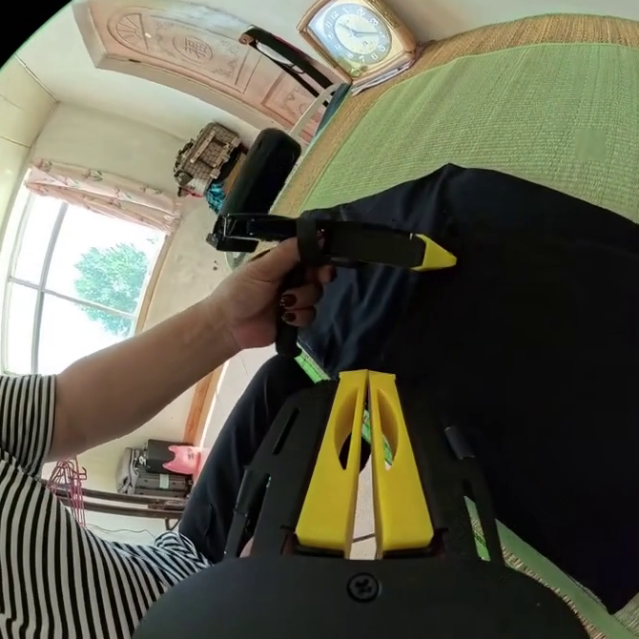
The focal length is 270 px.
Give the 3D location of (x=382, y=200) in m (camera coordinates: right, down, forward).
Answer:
(0.086, -0.178, 0.377)

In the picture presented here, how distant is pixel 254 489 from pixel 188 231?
10.471 ft

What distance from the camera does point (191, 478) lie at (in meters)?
3.033

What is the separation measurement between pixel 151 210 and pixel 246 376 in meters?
2.006

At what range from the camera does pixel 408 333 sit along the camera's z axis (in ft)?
0.848

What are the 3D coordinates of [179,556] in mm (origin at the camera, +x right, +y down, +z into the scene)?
(-197, 279, 230)

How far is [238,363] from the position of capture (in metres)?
2.451

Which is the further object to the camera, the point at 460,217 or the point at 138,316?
the point at 138,316

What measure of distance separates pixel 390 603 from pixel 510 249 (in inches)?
9.89

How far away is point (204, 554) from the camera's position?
0.844 feet

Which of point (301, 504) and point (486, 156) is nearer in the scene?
point (301, 504)

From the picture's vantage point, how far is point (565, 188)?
16.6 centimetres

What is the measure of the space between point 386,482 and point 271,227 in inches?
7.57

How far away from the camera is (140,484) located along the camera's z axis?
2.760 metres

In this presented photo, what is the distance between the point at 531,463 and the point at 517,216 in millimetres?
211

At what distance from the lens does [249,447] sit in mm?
344

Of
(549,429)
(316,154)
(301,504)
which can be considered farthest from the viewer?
(316,154)

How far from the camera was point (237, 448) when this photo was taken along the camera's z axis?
1.143 ft

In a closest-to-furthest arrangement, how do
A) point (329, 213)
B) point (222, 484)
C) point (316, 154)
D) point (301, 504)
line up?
point (301, 504) < point (222, 484) < point (329, 213) < point (316, 154)

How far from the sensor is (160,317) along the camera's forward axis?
9.544ft

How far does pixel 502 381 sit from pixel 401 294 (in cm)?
14.3

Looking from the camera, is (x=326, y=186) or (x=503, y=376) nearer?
(x=503, y=376)

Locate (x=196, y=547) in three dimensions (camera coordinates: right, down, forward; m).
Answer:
(-0.189, 0.297, 0.266)
